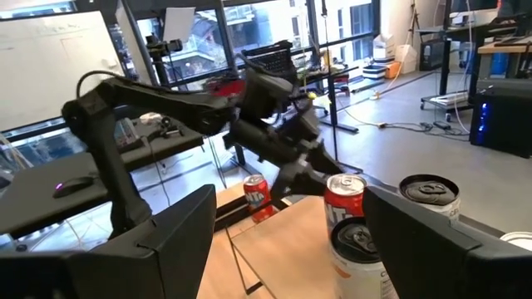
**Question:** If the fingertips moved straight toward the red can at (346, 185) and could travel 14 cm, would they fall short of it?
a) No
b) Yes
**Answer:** b

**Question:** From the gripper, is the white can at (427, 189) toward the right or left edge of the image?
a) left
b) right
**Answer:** b

